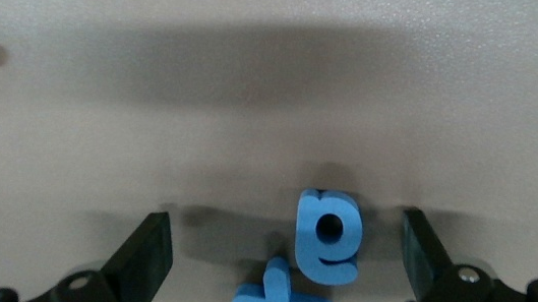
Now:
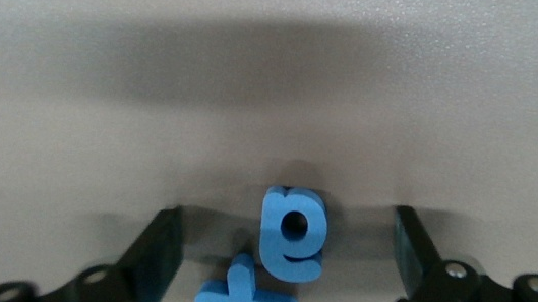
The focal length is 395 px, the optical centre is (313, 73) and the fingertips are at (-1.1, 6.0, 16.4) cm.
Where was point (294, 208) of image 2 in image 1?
[329, 211]
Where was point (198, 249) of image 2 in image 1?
[233, 252]
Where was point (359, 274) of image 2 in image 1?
[394, 276]
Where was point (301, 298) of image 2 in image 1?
[337, 301]
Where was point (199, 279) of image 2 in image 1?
[235, 282]
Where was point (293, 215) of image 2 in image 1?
[328, 217]
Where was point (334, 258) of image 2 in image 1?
[368, 261]
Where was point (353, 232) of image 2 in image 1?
[387, 234]
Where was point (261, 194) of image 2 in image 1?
[295, 197]
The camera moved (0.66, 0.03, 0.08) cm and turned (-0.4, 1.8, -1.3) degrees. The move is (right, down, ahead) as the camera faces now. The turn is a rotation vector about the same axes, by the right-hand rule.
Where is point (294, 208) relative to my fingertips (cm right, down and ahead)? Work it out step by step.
Same point in image 1: (329, 211)
Lens distortion: small
With the camera's turn undone = (329, 211) rotated by (0.4, -1.8, 1.3) degrees = (313, 208)
Disparity in x = 313 − 294 = 19 px
Pixels from centre = 313 − 313 = 0 px
Depth = (focal length × move right − pixels from centre × move ahead) ÷ disparity = (395 × 0.66 − 0 × 0.08) ÷ 19 = (260.7 − 0) ÷ 19 = 260.7 ÷ 19 = 13.7 cm
Right of the camera = (x − centre x) × depth ÷ focal length = (294 − 313) × 13.7 ÷ 395 = -0.7 cm
Down from the camera = (y − centre y) × depth ÷ focal length = (208 − 73) × 13.7 ÷ 395 = 4.7 cm
From the fingertips = (right, down, depth) − fingertips = (-0.7, 4.7, 13.7) − (-1.1, 6.0, 16.4) = (0.4, -1.3, -2.7) cm
Between the fingers? maybe
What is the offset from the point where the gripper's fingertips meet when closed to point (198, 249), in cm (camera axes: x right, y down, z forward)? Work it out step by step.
Same point in image 1: (233, 252)
Lens distortion: small
With the camera's turn undone = (233, 252) rotated by (0.4, -1.8, 1.3) degrees = (216, 248)
Disparity in x = 216 − 198 = 18 px
Pixels from centre = 216 − 313 = -97 px
Depth = (focal length × move right − pixels from centre × move ahead) ÷ disparity = (395 × 0.66 − (-97) × 0.08) ÷ 18 = (260.7 − (-7.76)) ÷ 18 = 268.46 ÷ 18 = 14.9 cm
Right of the camera = (x − centre x) × depth ÷ focal length = (198 − 313) × 14.9 ÷ 395 = -4.3 cm
Down from the camera = (y − centre y) × depth ÷ focal length = (249 − 73) × 14.9 ÷ 395 = 6.6 cm
From the fingertips = (right, down, depth) − fingertips = (-4.3, 6.6, 14.9) − (-1.1, 6.0, 16.4) = (-3.2, 0.6, -1.5) cm
Between the fingers? maybe
